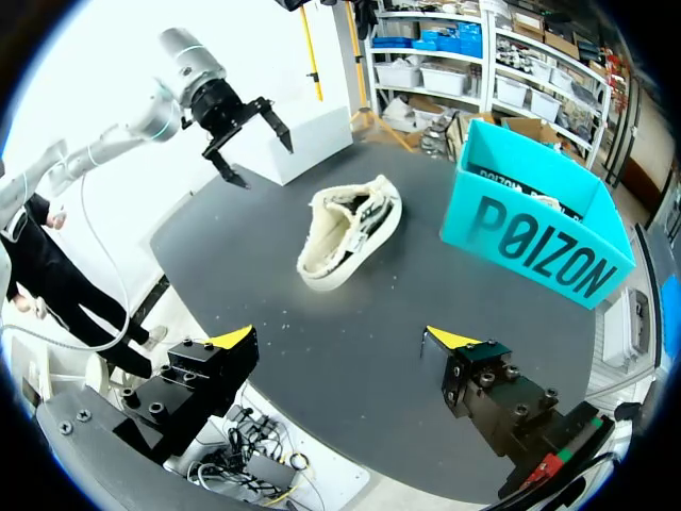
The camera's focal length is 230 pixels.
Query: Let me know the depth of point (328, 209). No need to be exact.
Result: 37 cm
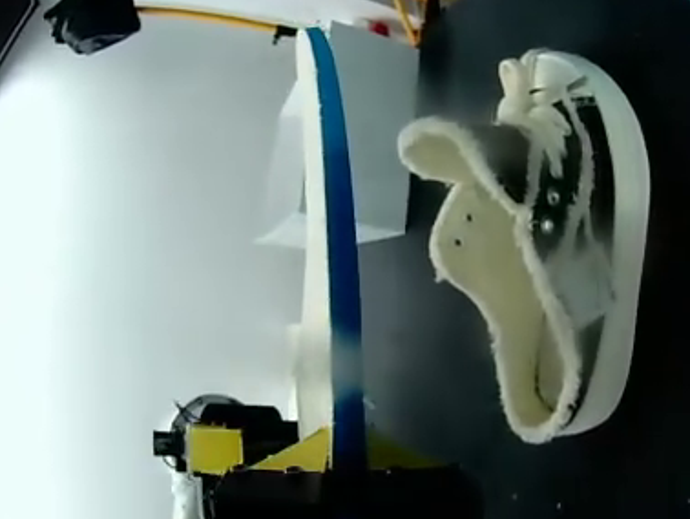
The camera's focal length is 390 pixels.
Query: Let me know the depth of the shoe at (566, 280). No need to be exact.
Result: 16 cm
